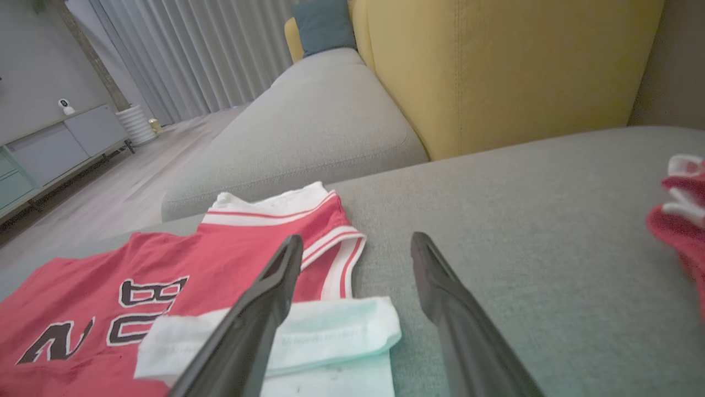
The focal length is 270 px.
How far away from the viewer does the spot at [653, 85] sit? 371mm
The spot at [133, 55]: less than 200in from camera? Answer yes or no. Yes
